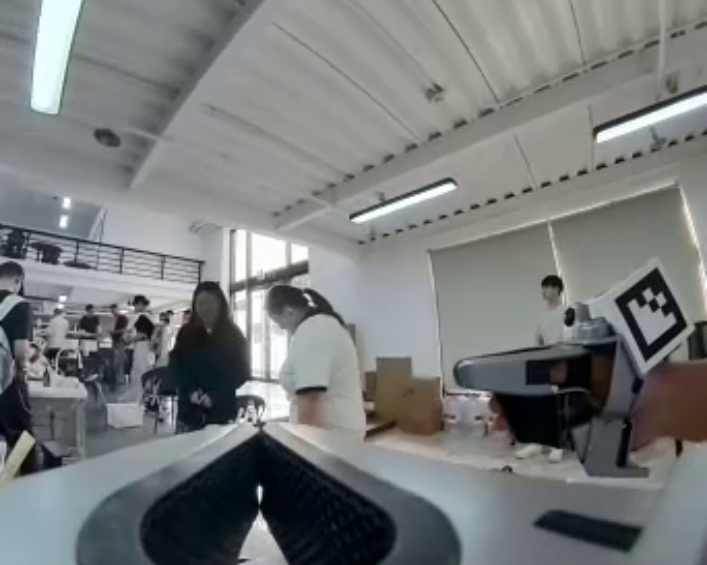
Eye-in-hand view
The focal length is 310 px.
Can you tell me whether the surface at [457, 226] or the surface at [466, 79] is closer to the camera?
the surface at [466, 79]
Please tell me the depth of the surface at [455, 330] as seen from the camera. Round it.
4.6 m
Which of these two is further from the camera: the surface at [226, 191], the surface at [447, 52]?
the surface at [226, 191]
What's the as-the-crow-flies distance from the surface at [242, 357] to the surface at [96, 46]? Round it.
2.1 m
